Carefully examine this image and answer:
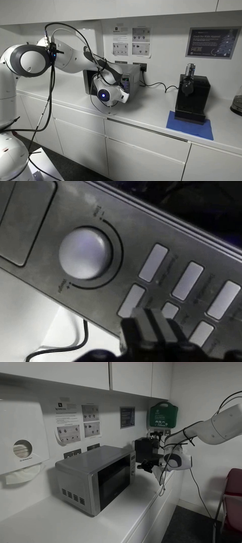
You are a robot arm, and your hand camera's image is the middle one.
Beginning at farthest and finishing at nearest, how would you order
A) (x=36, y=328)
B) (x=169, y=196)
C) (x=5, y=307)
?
(x=36, y=328), (x=5, y=307), (x=169, y=196)

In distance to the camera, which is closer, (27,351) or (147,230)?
(147,230)

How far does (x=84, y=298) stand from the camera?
22.1cm

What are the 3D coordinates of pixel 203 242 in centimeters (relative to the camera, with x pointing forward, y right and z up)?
(19.9, 4.5, 1.6)

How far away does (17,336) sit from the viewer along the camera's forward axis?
510 mm

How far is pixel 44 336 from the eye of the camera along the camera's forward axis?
2.237 feet

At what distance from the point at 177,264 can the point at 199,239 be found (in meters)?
0.018

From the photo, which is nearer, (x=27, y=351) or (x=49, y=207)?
(x=49, y=207)

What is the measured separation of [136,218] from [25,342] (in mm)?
417

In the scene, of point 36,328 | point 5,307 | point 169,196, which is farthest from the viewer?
point 36,328

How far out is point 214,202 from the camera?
0.642 feet

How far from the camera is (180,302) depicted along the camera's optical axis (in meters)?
0.207

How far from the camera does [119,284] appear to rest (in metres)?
0.214

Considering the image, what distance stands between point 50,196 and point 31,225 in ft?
0.073

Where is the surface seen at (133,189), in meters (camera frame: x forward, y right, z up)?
(0.205, 0.007, 0.046)

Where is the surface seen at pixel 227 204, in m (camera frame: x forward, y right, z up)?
(0.194, 0.056, 0.035)

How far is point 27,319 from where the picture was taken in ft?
1.667

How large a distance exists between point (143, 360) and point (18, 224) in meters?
0.144

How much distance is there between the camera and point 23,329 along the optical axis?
1.680ft

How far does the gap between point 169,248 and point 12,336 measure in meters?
0.350

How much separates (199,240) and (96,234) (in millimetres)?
58

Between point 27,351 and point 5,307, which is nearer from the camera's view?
point 5,307

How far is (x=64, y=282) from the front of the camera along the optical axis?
223mm
